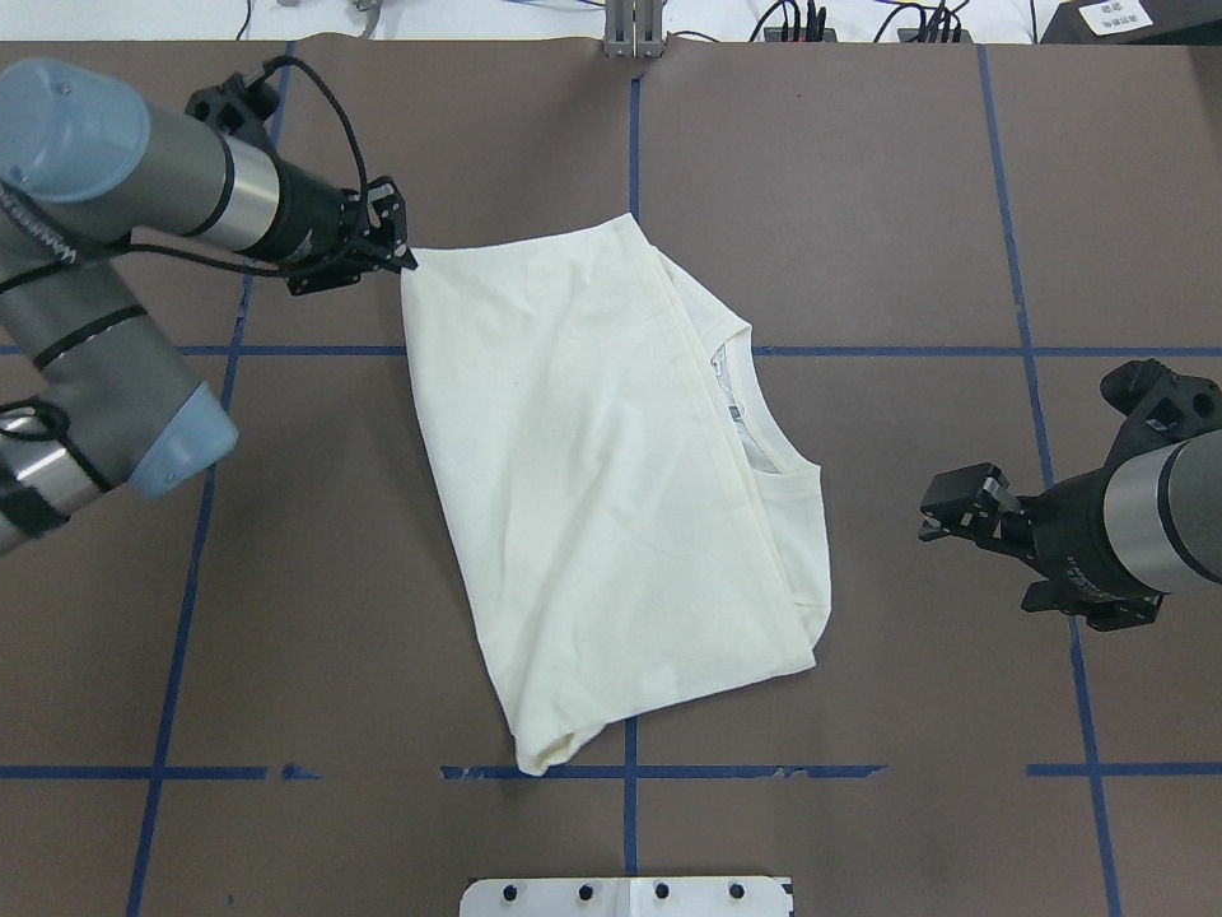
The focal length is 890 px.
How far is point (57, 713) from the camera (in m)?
0.765
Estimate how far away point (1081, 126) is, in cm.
100.5
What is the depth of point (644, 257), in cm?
92.1
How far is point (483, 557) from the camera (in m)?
0.792
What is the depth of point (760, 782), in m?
0.757
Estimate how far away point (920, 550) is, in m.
0.828
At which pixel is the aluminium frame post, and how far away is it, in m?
(632, 28), 0.995 m
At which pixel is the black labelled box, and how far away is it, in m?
(1080, 22), 1.114 m
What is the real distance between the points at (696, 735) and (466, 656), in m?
0.214
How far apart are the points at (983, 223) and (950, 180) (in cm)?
6.5
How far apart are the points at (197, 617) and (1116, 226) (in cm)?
100.2
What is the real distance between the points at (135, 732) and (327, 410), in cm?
32.7
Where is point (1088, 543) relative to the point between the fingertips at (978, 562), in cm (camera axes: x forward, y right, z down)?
-16.1, 0.2, -2.9
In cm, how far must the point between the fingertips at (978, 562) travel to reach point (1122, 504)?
19.4
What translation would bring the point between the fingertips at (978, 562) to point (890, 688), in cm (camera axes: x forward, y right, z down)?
14.4, -2.5, 12.8
